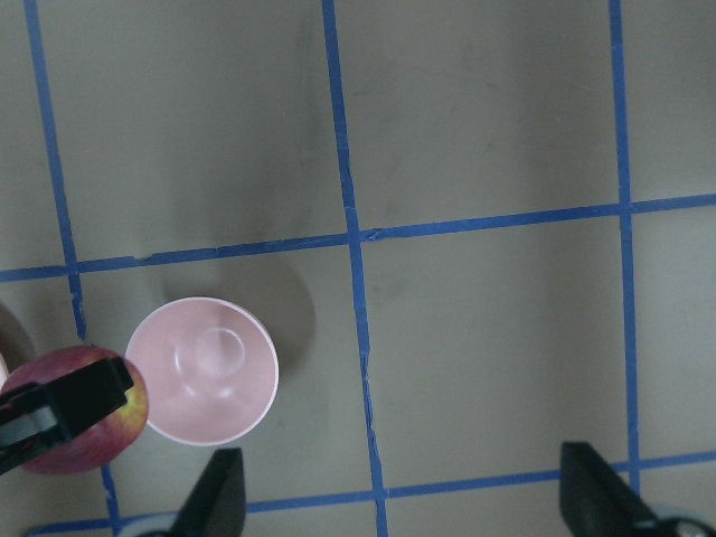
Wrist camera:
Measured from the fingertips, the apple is 23.8 cm away.
